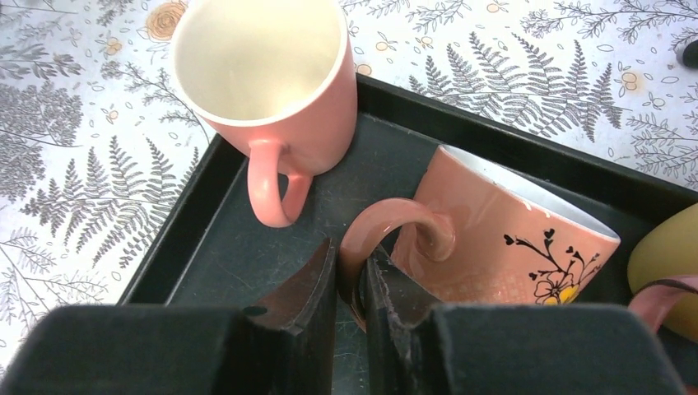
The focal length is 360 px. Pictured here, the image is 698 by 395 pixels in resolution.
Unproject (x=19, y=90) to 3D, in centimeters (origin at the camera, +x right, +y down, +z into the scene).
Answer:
(-28.4, -9.4, 30.1)

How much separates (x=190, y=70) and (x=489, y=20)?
0.714 ft

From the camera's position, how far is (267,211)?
6.14 inches

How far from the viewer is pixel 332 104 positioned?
15.9 cm

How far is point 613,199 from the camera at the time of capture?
0.21 metres

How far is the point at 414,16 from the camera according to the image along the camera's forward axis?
27.3cm

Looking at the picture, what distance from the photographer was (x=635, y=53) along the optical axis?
0.799ft

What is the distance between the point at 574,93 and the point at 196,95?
23.8cm

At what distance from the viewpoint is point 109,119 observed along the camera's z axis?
0.926 feet

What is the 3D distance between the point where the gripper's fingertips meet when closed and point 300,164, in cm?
6.4

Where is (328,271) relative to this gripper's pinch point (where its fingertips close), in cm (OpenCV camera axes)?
(-0.6, 0.2, -4.5)

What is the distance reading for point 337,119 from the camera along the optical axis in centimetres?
17.3

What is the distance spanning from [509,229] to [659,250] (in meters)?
0.12

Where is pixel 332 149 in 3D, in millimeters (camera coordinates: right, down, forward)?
(-11, -29, 198)

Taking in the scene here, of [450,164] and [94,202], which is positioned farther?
[94,202]

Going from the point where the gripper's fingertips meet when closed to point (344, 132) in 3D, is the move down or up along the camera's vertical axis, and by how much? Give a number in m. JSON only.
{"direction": "up", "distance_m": 0.056}

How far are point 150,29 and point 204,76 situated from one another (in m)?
0.19

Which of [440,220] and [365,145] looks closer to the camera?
[440,220]

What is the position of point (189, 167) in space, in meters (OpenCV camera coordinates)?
(-0.120, -0.025, 0.262)

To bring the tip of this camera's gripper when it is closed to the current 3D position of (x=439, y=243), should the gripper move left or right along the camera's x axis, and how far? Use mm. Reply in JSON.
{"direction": "right", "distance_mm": 33}

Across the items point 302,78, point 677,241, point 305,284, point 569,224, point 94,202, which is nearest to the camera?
point 305,284

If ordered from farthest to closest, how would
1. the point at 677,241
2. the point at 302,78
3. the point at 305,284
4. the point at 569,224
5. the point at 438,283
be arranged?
the point at 302,78 > the point at 677,241 > the point at 438,283 > the point at 569,224 > the point at 305,284

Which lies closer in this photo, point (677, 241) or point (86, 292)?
point (677, 241)

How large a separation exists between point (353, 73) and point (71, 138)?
9.94 inches

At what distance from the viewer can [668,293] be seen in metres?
0.14

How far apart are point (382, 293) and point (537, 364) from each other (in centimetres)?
5.7

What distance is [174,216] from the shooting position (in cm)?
22.6
